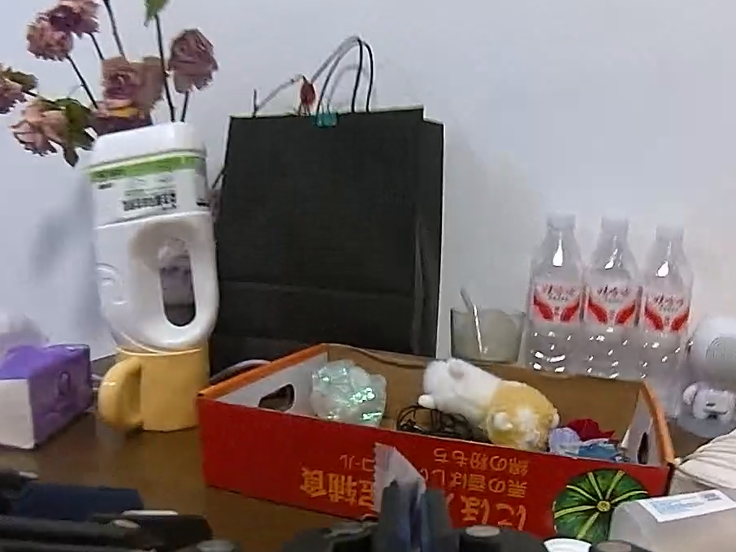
### Does the plush toy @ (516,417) measure under 8 centimeters across? True or false?
true

### hey, quick one: which side does the plush toy need to scoot toward to be centred horizontally in the picture?
left

